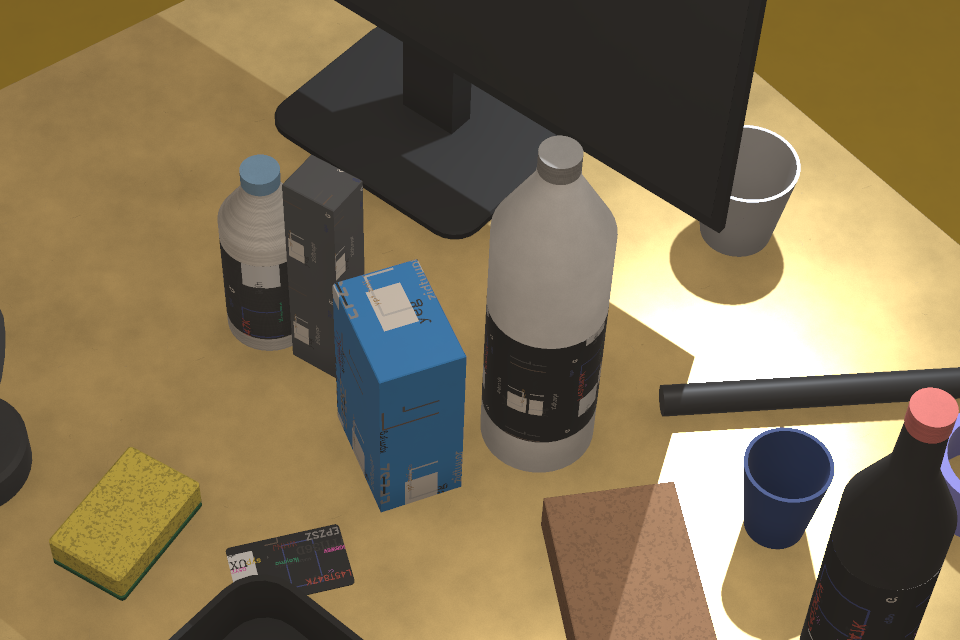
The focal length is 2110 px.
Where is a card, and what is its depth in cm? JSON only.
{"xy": [297, 559], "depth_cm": 155.4}
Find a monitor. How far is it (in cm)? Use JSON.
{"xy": [552, 69], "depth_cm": 164.6}
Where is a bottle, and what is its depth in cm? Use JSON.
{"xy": [889, 534], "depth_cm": 134.4}
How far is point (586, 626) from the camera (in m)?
1.484
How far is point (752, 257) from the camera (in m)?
1.750
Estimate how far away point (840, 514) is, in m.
1.376
